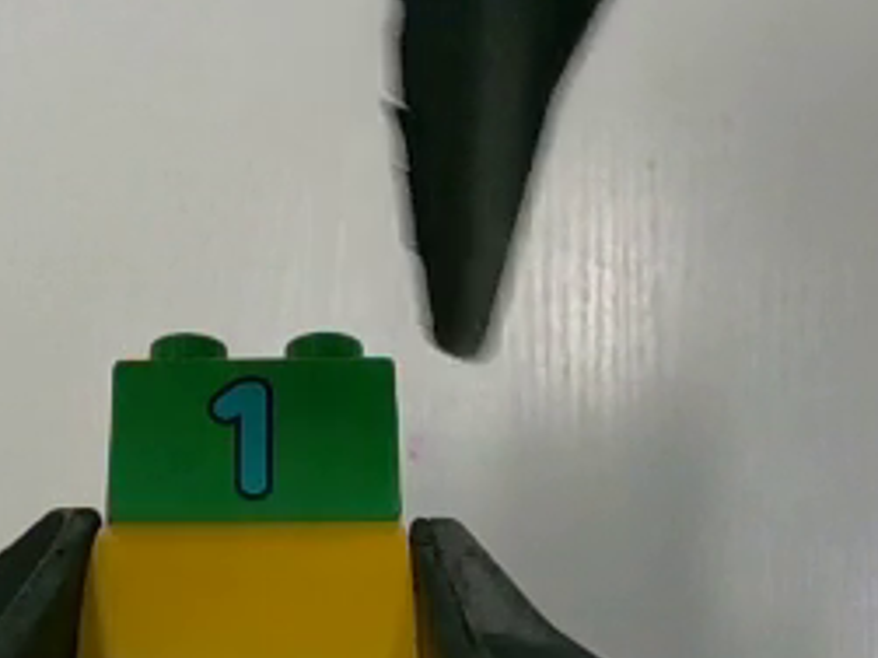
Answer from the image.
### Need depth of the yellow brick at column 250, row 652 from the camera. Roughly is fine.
That's 13 centimetres.

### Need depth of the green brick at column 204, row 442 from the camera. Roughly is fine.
That's 15 centimetres.

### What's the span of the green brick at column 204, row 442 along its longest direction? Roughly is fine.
It's about 3 centimetres long.

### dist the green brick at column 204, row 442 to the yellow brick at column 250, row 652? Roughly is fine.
About 3 centimetres.

